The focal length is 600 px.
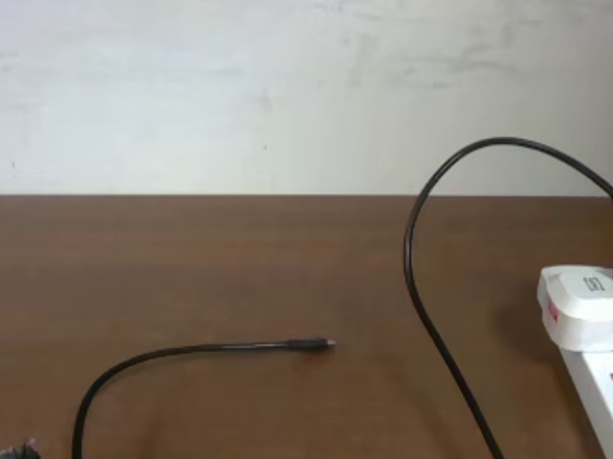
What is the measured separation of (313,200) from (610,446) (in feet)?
1.246

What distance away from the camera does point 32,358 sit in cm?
40.3

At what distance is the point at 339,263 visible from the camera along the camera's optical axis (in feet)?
1.645

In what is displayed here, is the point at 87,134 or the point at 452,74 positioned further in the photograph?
the point at 87,134

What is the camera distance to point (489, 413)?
13.37 inches

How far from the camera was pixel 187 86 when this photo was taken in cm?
59.1

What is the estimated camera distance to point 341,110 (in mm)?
591

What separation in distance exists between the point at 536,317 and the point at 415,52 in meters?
0.275

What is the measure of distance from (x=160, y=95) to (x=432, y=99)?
0.262 metres

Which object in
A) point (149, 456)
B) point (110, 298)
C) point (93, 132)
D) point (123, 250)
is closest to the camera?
point (149, 456)

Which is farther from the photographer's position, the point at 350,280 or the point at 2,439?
the point at 350,280

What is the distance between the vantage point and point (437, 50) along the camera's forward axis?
561 millimetres

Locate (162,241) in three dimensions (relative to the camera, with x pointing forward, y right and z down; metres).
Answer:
(0.547, -0.128, 0.011)

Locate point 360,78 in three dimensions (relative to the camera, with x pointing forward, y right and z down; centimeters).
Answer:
(57.7, 5.2, -14.3)

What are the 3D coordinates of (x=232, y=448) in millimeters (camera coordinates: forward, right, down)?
(324, -40, 120)

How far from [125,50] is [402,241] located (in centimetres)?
31.5

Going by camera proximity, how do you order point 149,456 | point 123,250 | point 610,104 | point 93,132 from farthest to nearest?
point 93,132 > point 610,104 > point 123,250 > point 149,456

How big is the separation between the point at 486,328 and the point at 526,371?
49 millimetres

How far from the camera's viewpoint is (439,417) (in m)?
0.339

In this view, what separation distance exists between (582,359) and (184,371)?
0.244 meters

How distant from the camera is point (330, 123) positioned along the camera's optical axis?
0.598m

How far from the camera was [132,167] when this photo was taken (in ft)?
2.072

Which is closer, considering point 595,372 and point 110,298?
point 595,372
